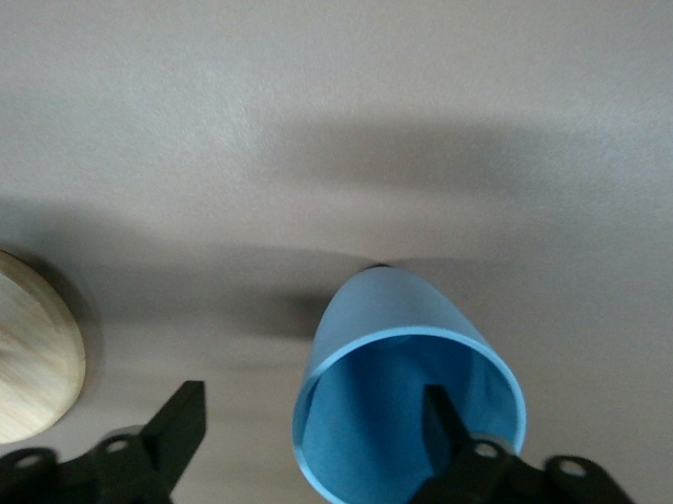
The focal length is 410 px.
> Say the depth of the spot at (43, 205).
About 22.0 cm.
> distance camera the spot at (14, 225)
About 22.4 cm.
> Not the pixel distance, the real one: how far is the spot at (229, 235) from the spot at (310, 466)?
About 12.9 cm.
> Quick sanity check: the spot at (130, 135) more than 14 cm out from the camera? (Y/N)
Y.
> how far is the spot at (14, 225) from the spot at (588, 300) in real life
About 32.6 cm.
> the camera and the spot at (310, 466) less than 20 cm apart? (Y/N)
Y.
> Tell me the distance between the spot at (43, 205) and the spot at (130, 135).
About 6.5 cm.
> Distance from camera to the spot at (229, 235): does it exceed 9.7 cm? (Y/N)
Y.
